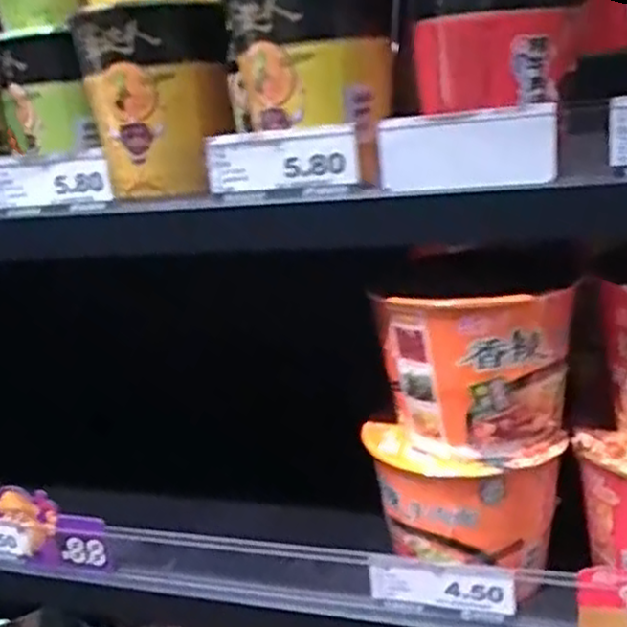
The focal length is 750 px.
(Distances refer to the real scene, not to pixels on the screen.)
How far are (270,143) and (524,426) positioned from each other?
0.742 feet

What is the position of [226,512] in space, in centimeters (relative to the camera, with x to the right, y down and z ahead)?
(-8.8, 20.2, 75.5)

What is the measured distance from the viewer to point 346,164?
1.370 ft

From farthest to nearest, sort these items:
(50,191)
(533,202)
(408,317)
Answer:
(533,202), (50,191), (408,317)

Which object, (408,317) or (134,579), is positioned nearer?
(408,317)

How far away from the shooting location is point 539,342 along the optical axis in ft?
1.419

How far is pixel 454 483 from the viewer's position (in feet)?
1.516

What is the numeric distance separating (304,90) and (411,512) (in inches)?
10.58

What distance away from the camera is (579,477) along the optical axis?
1.601 ft

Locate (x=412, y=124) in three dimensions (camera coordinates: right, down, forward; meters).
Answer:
(0.053, -0.102, 0.402)

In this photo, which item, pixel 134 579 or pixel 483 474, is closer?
pixel 483 474

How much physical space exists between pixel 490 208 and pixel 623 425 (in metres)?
0.187

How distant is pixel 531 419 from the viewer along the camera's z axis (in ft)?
1.483

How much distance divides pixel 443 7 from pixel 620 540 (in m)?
0.329

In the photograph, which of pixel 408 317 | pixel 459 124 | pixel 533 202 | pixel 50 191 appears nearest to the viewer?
pixel 459 124

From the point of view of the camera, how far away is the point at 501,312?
0.418 metres

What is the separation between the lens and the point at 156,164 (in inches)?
18.23

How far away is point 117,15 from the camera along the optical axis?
1.409 feet

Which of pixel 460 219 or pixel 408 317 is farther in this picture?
pixel 460 219

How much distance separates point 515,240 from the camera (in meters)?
0.593

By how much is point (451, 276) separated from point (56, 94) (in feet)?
1.293

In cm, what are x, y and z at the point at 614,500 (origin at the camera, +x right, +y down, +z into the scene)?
(18.0, 11.2, 44.8)

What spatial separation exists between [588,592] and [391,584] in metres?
0.124
